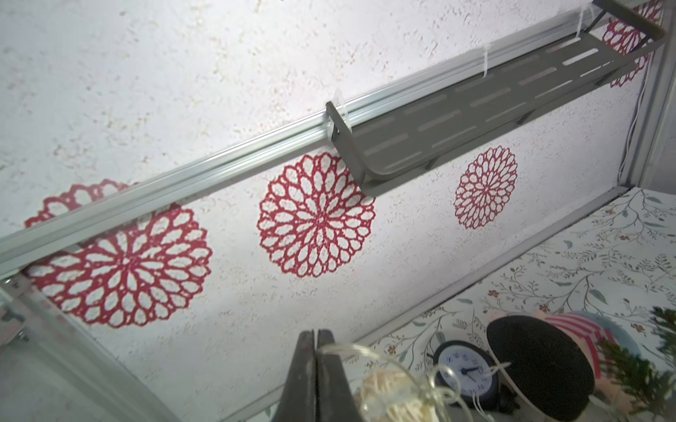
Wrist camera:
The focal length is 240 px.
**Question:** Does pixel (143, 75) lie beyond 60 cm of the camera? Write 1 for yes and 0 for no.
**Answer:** 0

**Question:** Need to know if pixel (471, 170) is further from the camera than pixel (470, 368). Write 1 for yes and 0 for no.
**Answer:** 1

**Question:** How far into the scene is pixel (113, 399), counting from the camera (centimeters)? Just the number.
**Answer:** 34

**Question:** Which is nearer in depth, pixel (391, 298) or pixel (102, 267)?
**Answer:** pixel (102, 267)

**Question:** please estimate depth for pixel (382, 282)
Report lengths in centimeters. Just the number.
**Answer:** 49

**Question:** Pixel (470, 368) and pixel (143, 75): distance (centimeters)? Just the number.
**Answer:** 58

